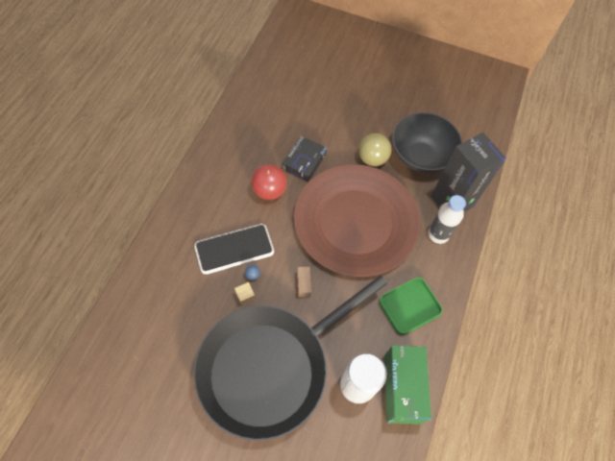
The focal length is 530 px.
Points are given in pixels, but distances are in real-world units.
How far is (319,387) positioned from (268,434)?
12.0 centimetres

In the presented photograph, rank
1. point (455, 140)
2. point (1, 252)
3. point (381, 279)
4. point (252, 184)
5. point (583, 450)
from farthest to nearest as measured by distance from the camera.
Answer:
point (1, 252) > point (583, 450) > point (455, 140) > point (252, 184) > point (381, 279)

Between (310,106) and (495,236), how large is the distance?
48.82 inches

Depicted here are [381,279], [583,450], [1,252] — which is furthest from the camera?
[1,252]

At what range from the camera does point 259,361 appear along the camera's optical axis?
39.13 inches

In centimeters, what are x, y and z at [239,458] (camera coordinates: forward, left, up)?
(92.2, 11.9, -40.0)

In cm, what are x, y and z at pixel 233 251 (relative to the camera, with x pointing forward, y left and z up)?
(108.7, 15.4, -4.3)

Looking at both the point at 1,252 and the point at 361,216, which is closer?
the point at 361,216

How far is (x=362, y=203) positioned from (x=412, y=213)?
0.362ft

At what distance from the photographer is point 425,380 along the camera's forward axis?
0.92 metres

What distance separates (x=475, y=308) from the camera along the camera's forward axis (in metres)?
2.04

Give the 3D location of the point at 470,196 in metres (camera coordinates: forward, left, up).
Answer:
(1.078, -0.334, 0.070)

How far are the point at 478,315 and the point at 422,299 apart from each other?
3.526 feet

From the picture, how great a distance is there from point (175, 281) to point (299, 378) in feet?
1.03

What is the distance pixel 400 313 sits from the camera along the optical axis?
104.9 cm

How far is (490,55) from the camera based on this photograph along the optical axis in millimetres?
1369

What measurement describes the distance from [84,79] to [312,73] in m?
1.59

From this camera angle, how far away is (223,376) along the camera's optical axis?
0.98 metres

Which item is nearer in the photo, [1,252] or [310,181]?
[310,181]

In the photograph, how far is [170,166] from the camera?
7.449 feet

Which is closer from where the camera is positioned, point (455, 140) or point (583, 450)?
point (455, 140)

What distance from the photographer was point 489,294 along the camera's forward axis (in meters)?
2.07

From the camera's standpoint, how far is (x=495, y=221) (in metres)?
2.22
